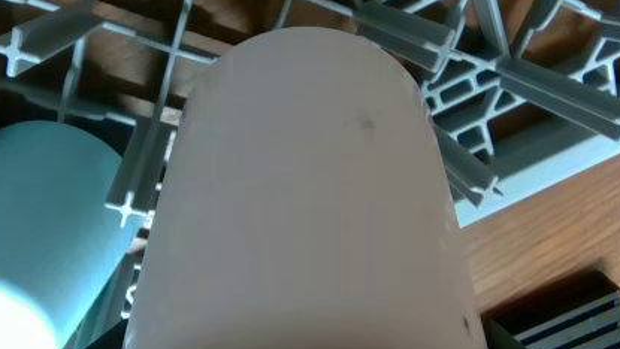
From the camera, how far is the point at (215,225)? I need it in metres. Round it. The camera is 0.07 metres from the point at (215,225).
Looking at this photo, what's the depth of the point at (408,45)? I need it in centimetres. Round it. The camera is 17 centimetres from the point at (408,45).
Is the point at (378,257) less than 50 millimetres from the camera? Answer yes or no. No
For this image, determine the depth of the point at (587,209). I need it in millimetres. The point at (587,209) sits about 300 millimetres away.
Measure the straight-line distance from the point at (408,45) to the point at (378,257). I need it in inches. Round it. My estimate is 5 inches.
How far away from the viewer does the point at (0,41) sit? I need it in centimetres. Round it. Depth: 12 centimetres.
